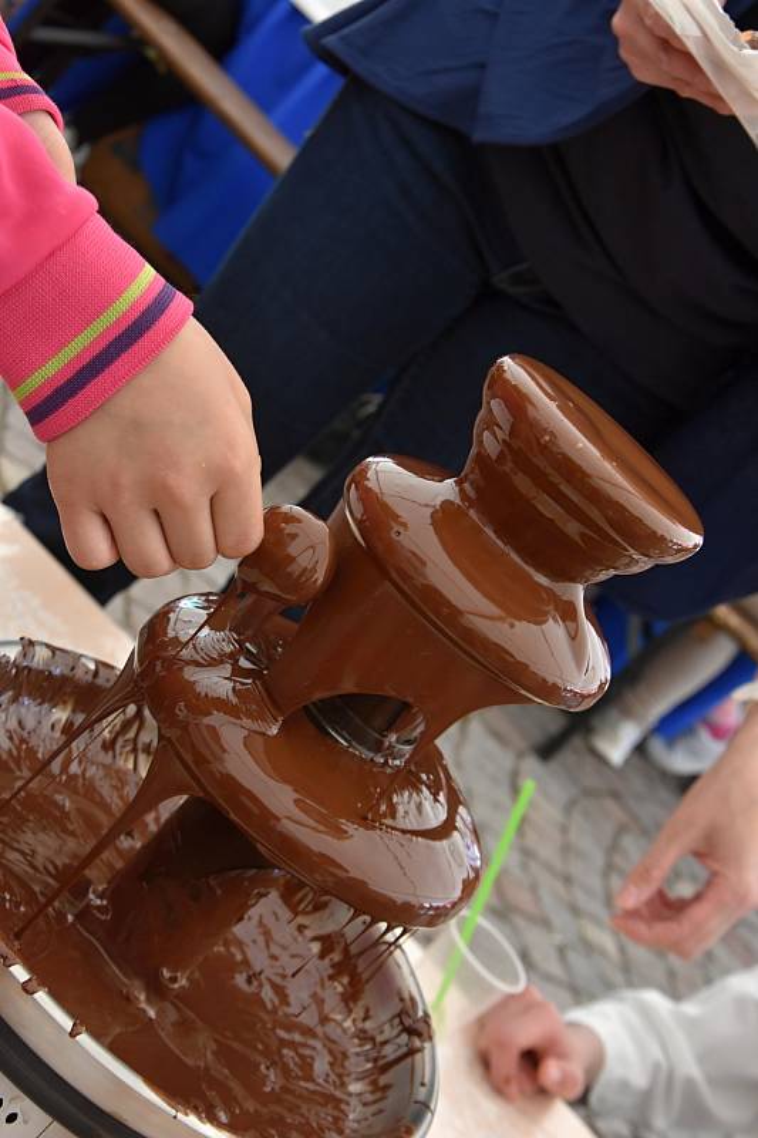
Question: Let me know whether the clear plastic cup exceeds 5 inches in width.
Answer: No

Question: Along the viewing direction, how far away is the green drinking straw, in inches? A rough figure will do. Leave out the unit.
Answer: 36

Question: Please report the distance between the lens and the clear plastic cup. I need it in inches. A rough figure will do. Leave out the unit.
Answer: 37

